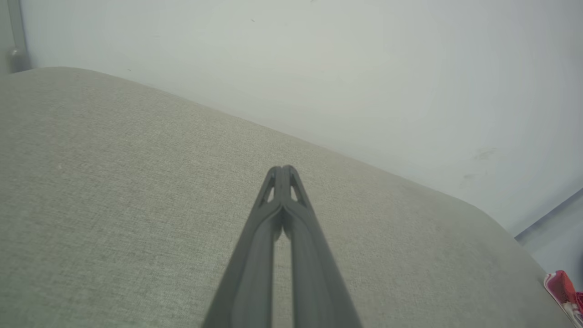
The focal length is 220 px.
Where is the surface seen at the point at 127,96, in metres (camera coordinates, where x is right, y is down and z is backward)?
(-0.264, -0.096, -0.353)

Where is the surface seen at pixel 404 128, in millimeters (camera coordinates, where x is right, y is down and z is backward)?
(339, -84, -672)

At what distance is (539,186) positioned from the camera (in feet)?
2.651

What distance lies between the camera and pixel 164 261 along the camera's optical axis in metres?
0.176

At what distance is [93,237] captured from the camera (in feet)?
0.549

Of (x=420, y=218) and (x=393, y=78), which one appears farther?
(x=393, y=78)

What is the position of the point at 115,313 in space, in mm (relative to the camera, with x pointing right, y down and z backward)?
(-116, 103, -140)

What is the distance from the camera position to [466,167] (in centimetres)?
75.3

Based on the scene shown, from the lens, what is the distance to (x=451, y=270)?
0.305 m

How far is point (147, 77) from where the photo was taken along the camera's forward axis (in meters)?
0.593

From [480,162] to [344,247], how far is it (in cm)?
75.6

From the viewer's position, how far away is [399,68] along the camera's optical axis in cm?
58.1

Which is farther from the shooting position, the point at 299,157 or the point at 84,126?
the point at 299,157

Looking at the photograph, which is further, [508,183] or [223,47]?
[508,183]

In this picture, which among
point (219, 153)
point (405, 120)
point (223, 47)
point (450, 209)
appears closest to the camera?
point (219, 153)

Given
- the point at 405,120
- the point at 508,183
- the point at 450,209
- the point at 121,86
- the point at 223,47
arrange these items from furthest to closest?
1. the point at 508,183
2. the point at 405,120
3. the point at 223,47
4. the point at 450,209
5. the point at 121,86

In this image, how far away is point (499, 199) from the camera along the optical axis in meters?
0.838

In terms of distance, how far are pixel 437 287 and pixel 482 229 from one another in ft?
0.954

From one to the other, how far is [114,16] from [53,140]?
466mm

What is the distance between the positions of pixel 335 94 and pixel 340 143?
15.5cm

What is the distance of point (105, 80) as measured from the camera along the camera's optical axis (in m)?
0.378

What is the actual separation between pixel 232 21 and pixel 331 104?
1.054 feet

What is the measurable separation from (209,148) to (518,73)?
81.6cm
